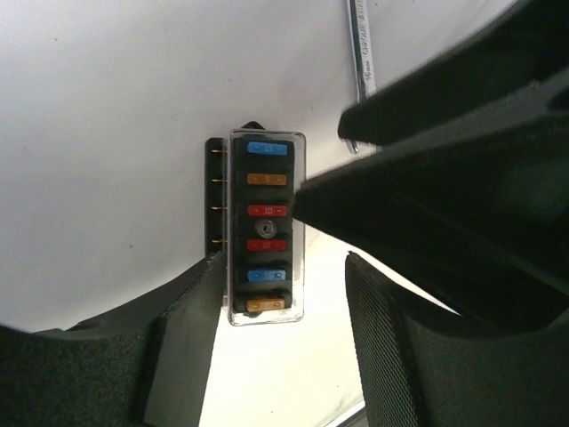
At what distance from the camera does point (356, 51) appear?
It's 0.224m away.

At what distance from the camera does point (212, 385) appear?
It's 0.207m away.

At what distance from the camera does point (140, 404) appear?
It's 0.072m away.

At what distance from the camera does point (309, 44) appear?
It's 0.213m away.

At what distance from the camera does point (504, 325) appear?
It's 0.099m away.

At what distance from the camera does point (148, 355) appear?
It's 0.076m away.

